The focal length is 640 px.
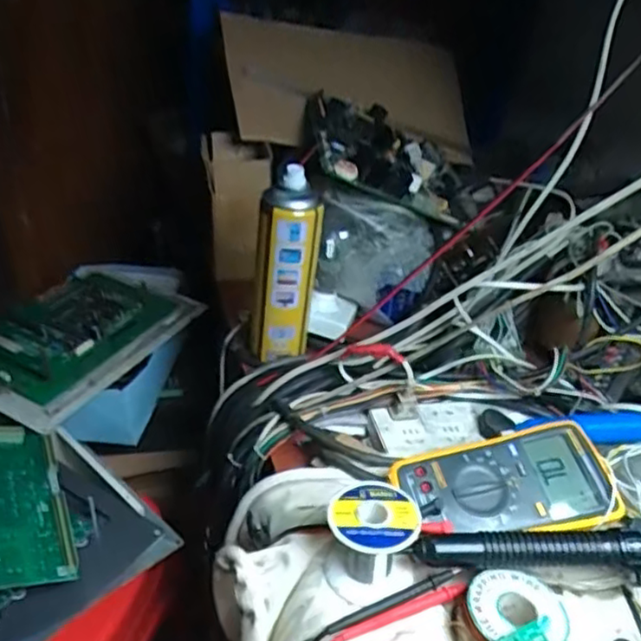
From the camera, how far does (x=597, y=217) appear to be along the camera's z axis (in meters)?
0.679

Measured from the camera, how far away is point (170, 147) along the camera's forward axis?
1224 millimetres

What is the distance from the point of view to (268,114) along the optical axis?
0.893 metres

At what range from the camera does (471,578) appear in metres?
0.455

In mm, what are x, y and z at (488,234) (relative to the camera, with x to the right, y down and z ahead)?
(229, -118, 892)

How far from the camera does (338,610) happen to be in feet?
1.490

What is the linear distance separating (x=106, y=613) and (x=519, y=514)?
1.392 feet

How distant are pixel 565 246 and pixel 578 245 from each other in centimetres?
1.5

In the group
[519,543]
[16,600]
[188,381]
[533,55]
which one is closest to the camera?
[519,543]

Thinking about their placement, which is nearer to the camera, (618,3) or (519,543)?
(519,543)

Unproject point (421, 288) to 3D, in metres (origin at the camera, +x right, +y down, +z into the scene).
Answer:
(0.122, -0.039, 0.785)

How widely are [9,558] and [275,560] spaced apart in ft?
0.855

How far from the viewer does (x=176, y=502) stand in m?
0.879

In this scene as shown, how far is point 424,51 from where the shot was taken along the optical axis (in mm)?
960

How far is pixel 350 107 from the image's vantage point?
865 millimetres

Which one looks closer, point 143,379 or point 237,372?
point 237,372

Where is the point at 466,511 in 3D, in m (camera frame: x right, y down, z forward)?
(0.113, 0.149, 0.495)

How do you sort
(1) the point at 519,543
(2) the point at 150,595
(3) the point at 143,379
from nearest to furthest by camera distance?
(1) the point at 519,543
(2) the point at 150,595
(3) the point at 143,379

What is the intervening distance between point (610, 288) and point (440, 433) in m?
0.233

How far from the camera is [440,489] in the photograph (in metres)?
0.508

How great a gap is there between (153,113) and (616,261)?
32.09 inches

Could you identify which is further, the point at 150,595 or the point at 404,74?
the point at 404,74

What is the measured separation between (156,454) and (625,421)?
592 millimetres
